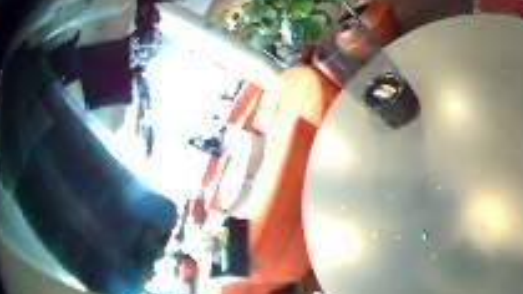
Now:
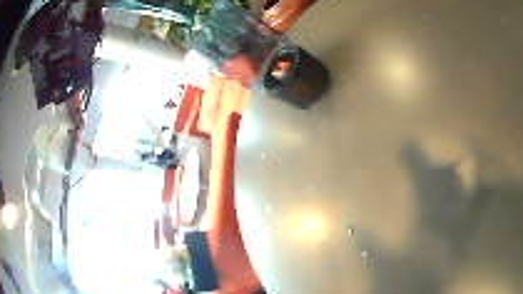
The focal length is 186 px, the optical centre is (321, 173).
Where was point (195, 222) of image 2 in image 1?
[233, 209]
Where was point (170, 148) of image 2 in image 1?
[217, 137]
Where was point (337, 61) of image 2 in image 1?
[425, 92]
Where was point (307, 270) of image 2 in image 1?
[372, 266]
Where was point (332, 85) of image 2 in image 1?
[419, 113]
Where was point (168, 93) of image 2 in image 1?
[226, 85]
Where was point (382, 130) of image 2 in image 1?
[461, 158]
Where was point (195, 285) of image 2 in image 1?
[229, 267]
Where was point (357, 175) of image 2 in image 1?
[435, 190]
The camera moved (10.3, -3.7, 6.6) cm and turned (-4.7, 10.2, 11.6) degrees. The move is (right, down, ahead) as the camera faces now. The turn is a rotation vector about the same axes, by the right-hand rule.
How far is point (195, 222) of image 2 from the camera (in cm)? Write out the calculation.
In image 1: (233, 209)
Lens distortion: too large to triangulate
Depth by eye ~ 198.6 cm
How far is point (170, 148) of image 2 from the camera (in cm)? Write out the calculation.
In image 1: (217, 137)
Lens distortion: too large to triangulate
Depth by eye ~ 410.4 cm
